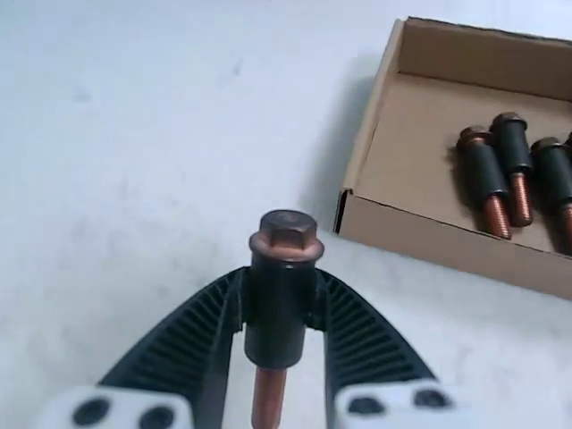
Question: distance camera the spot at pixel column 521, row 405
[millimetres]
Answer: I'd say 181 millimetres.

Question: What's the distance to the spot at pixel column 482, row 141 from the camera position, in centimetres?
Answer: It's roughly 24.9 centimetres from the lens.

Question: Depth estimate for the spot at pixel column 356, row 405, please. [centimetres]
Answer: Around 7.5 centimetres.

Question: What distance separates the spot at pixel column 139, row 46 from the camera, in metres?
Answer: Its depth is about 0.358 metres.

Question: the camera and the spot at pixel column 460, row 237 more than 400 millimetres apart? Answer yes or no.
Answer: No

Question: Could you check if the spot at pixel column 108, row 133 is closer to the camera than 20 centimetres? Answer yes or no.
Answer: No

